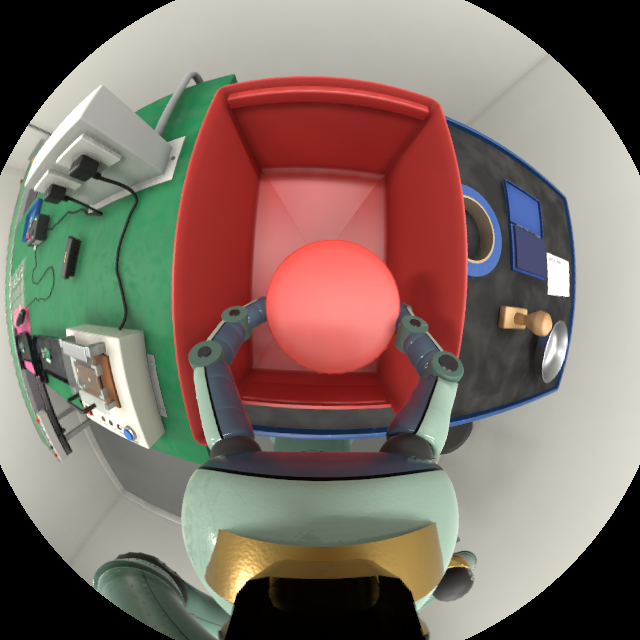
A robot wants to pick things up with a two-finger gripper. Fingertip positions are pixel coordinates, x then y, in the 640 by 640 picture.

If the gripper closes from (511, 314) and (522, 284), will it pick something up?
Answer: No

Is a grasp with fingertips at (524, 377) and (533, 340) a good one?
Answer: No

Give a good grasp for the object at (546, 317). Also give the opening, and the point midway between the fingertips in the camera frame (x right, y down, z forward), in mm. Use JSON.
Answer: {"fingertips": [[529, 341], [534, 301]], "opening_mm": 52, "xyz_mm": [276, 2, 176]}

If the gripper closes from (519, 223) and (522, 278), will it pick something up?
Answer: Yes

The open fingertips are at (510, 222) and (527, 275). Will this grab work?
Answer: No

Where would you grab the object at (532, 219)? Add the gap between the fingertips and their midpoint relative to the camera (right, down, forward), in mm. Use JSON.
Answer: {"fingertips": [[525, 225], [531, 281]], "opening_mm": 90, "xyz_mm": [333, -106, 206]}

